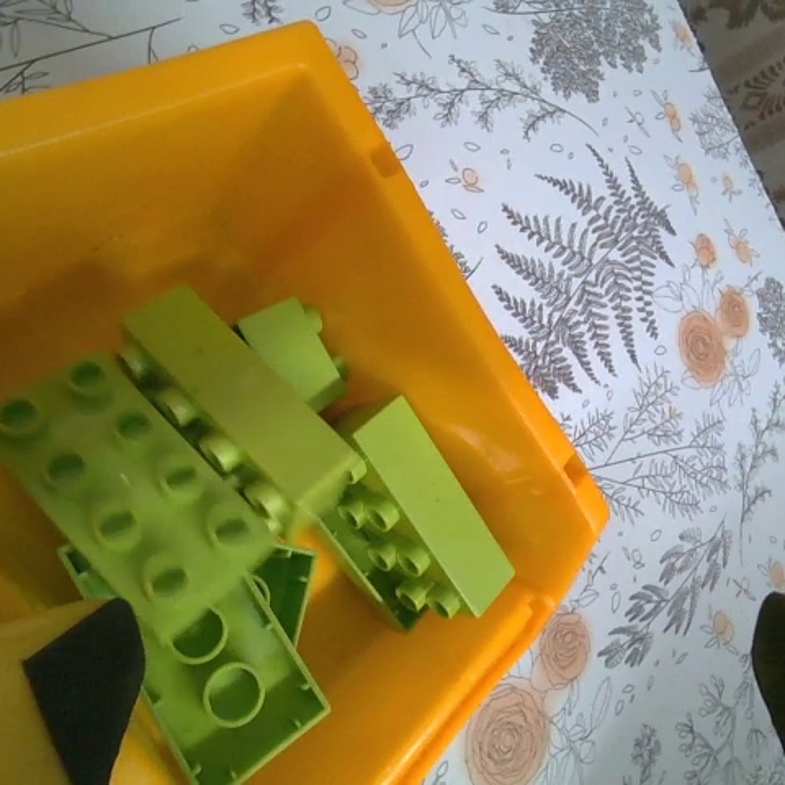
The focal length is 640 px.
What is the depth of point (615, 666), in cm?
26.6
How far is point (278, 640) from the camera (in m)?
0.144
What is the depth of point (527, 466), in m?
0.165
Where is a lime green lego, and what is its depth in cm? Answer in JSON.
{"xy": [161, 527], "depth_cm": 13.3}
